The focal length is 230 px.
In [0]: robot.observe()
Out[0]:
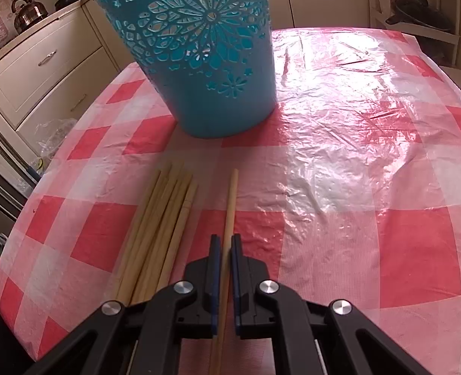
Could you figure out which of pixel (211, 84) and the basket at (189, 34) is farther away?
pixel (211, 84)

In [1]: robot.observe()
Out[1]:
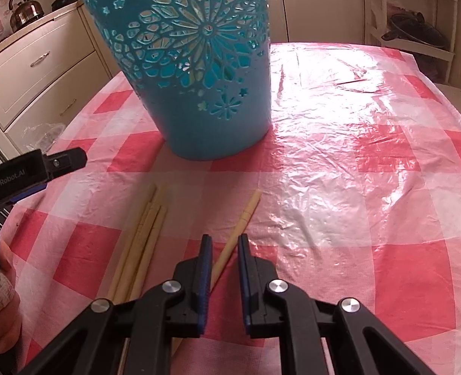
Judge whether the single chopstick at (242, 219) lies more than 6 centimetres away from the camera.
Yes

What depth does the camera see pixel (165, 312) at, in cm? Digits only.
6.5

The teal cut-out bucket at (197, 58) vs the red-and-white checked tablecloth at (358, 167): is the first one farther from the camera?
No

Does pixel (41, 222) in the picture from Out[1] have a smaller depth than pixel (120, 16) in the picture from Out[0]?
No

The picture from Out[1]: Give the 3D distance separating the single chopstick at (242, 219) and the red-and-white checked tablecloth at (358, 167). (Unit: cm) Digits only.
9.0

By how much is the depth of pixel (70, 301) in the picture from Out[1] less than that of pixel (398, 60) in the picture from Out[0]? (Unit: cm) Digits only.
7.8

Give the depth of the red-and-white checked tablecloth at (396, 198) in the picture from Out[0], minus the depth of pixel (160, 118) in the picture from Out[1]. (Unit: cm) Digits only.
-4.3

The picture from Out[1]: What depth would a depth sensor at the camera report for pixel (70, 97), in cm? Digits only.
98.4

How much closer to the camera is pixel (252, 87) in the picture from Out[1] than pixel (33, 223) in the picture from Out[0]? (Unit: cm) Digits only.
4.8

